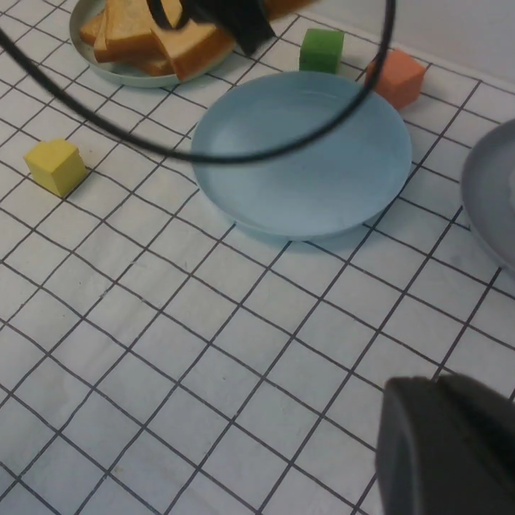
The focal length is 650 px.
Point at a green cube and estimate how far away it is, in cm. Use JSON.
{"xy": [324, 41], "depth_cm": 60.9}
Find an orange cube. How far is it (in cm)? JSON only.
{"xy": [400, 83], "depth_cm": 57.2}
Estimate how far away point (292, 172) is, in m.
0.571
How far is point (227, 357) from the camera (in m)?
0.488
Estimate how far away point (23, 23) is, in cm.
74.0
